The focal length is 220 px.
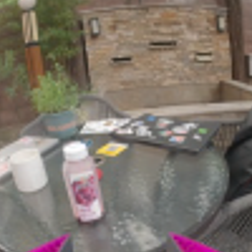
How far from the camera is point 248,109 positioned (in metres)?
2.072

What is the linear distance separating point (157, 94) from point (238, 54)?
1735 millimetres

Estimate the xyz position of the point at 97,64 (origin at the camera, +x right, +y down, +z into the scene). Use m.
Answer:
(-0.456, -0.997, 3.418)

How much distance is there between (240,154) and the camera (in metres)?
0.716

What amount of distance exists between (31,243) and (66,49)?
2.918 metres

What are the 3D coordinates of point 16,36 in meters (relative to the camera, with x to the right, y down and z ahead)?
(-1.691, -1.455, 2.946)

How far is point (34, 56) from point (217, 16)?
313.1 cm

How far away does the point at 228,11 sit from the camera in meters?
3.308

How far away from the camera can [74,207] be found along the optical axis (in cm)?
40.5

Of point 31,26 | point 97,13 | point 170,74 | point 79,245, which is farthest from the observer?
point 170,74

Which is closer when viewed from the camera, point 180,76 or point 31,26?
point 31,26

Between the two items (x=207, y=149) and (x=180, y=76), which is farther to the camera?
(x=180, y=76)

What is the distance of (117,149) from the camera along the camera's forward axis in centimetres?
73.4

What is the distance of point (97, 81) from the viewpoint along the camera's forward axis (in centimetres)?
350.0

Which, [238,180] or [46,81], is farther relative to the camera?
[46,81]

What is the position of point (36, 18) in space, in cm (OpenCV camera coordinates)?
(-119.3, -149.8, 257.2)

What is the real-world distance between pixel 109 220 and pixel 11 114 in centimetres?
364.2

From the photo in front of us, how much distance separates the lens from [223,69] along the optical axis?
3666 millimetres

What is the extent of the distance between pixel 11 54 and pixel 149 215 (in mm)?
2945

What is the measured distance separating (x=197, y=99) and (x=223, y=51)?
1035 millimetres

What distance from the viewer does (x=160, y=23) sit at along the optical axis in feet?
10.925

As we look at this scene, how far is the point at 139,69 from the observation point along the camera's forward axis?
3520mm

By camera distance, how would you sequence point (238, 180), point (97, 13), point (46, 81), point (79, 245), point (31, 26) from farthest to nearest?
point (97, 13) → point (31, 26) → point (46, 81) → point (238, 180) → point (79, 245)
